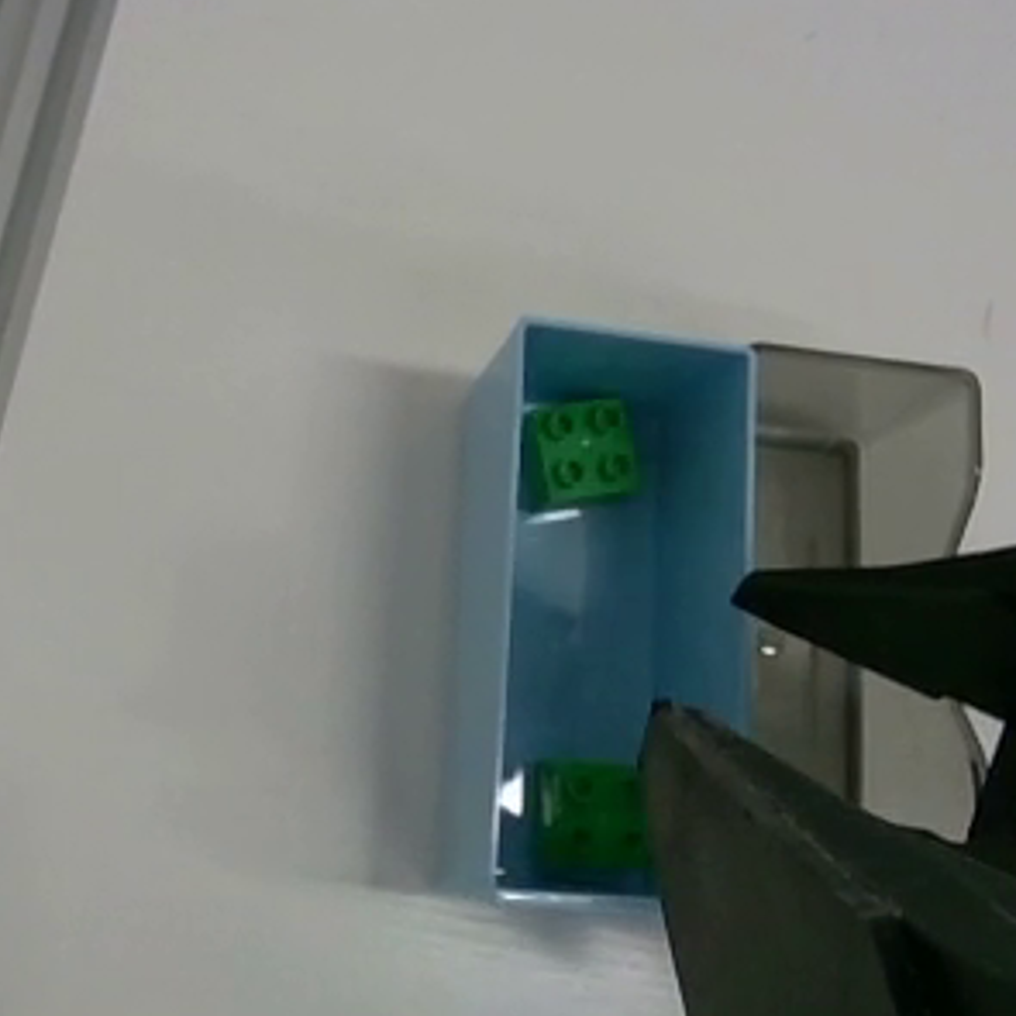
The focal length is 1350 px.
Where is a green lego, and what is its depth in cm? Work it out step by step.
Location: (587, 442)
Opposite edges: (577, 405), (591, 501)
Size in pixels = √((591 - 577)² + (501 - 405)²) = 97 px
Physical size ≈ 3.2 cm
Distance = focal length × physical size / size in pixels = 1350 × 3.2 / 97 = 44.5 cm
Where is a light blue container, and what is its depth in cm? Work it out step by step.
Location: (594, 607)
Opposite edges: (459, 606), (744, 620)
Size in pixels = √((744 - 459)² + (620 - 606)²) = 285 px
Physical size ≈ 8.6 cm
Distance = focal length × physical size / size in pixels = 1350 × 8.6 / 285 = 40.7 cm
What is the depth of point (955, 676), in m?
0.340
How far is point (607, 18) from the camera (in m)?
0.501
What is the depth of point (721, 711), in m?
0.398
